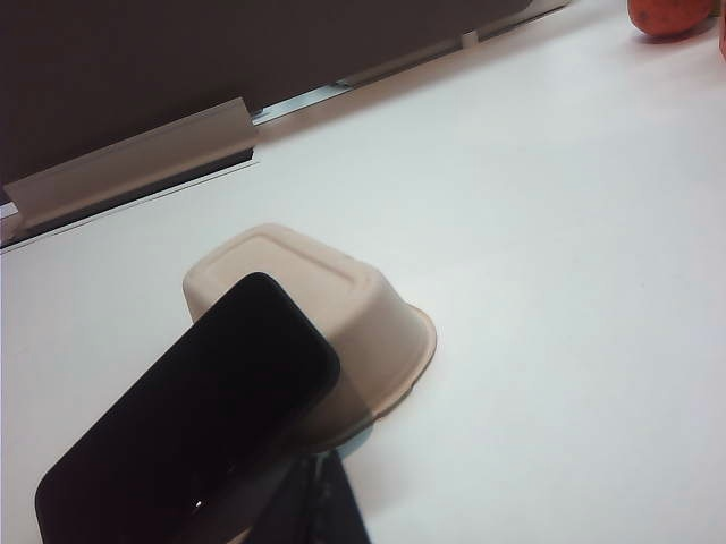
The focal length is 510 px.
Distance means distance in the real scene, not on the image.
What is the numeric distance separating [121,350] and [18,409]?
81mm

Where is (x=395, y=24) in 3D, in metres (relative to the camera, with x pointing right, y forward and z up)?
(0.035, 0.705, 0.335)

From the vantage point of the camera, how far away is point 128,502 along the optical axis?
23.5cm

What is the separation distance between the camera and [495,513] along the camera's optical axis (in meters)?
0.212

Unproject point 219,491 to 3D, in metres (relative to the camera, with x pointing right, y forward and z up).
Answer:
(-0.064, 0.223, -0.095)

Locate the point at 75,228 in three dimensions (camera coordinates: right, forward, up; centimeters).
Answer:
(-38.0, 67.0, 5.4)

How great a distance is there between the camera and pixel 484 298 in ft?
1.038

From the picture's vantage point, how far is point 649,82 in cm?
47.9

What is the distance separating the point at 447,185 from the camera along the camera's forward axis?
0.445 metres

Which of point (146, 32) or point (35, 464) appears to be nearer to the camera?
point (35, 464)

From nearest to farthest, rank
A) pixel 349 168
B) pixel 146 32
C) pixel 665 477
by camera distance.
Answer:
1. pixel 665 477
2. pixel 349 168
3. pixel 146 32

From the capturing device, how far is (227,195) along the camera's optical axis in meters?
0.591

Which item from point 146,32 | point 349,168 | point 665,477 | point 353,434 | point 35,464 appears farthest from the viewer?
point 146,32

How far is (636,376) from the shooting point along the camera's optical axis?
0.241m

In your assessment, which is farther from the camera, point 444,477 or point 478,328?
point 478,328

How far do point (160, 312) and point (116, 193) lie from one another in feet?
1.312

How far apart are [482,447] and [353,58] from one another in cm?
62.1

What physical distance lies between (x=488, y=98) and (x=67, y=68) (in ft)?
1.783

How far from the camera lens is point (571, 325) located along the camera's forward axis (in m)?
0.277

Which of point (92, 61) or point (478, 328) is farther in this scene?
point (92, 61)

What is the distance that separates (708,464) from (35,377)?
17.52 inches

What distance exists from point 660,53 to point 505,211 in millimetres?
295

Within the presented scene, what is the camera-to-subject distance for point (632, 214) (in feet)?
1.102
